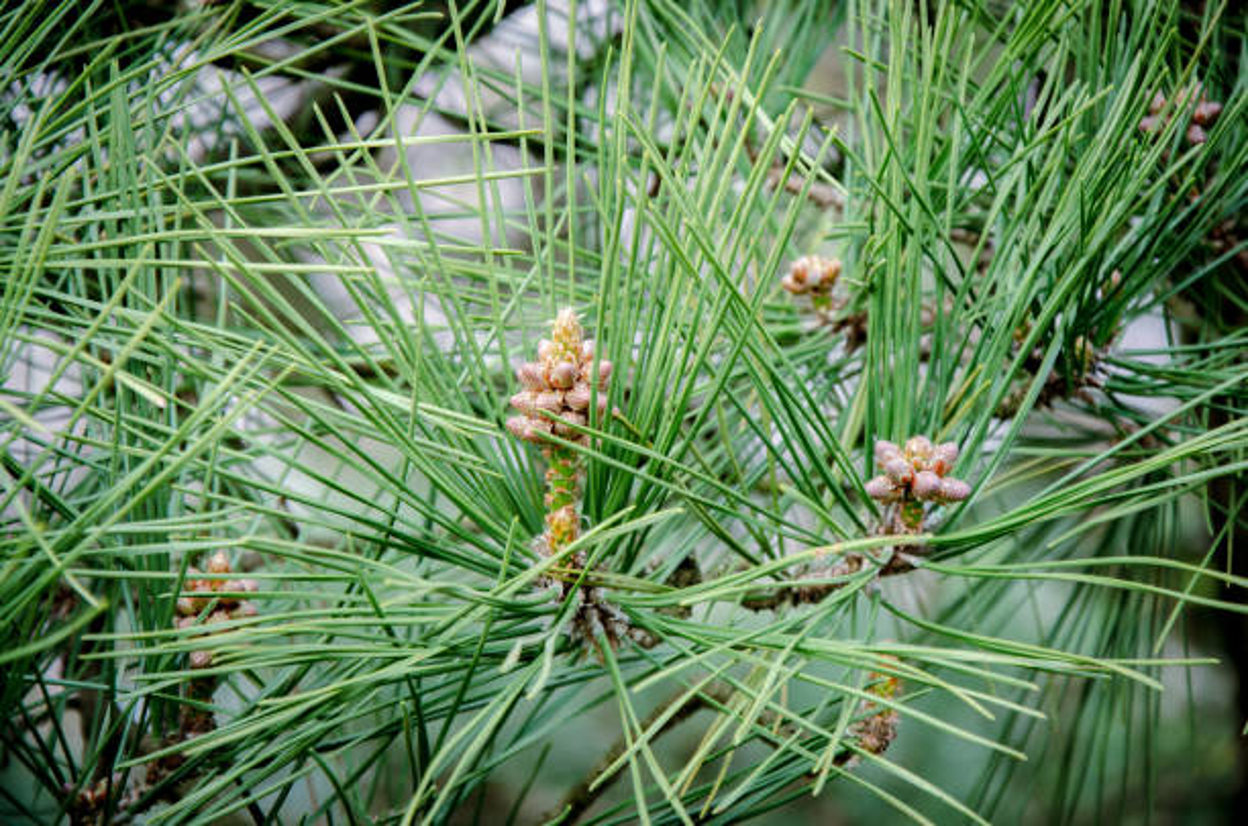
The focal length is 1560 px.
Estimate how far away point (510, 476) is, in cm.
37.6
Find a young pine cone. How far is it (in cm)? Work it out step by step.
Pixel: (559, 386)
Edge pixels: (537, 441), (580, 323)
Size in pixels = √((580 − 537)² + (441 − 323)²) = 126 px
True size ≈ 2.8 cm
Distance = focal length × true size / size in pixels = 1560 × 2.8 / 126 = 34.7 cm
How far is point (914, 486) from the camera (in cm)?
35.6
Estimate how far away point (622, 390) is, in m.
0.36
